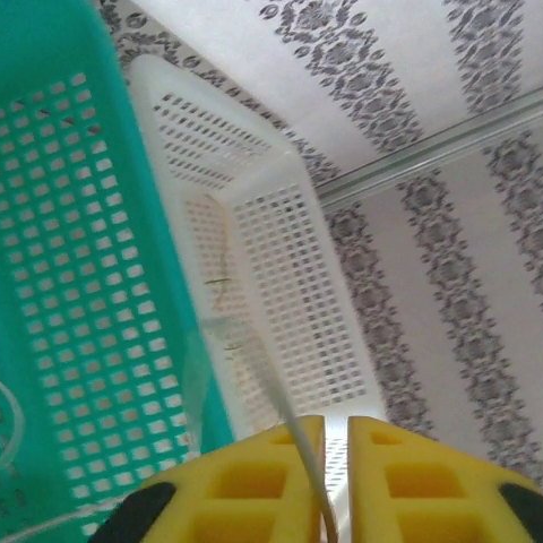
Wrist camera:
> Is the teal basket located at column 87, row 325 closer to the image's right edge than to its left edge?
no
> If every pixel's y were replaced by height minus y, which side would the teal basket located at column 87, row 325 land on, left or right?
left
